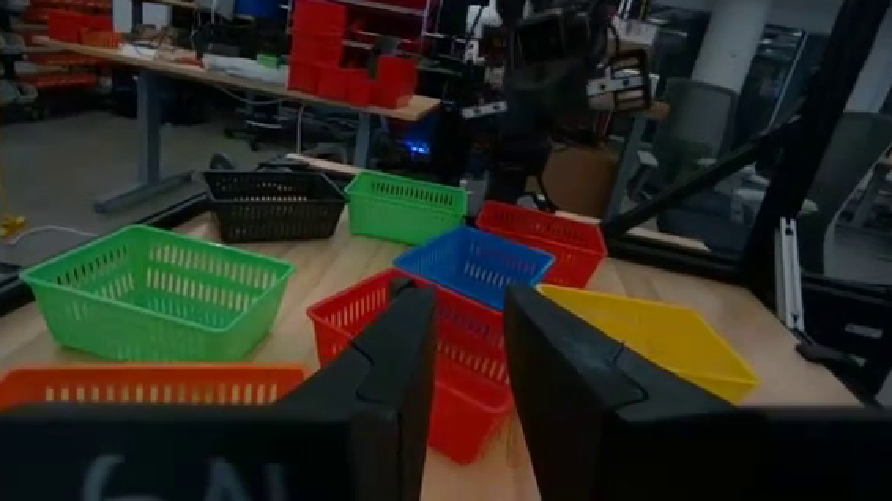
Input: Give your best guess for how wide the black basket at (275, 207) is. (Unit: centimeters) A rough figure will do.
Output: 15
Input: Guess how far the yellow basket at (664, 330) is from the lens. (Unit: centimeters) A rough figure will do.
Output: 48
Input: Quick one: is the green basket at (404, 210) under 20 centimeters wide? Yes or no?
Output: yes
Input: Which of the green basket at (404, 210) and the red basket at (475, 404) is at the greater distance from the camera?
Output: green basket
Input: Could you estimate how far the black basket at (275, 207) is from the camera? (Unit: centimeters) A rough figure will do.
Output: 60
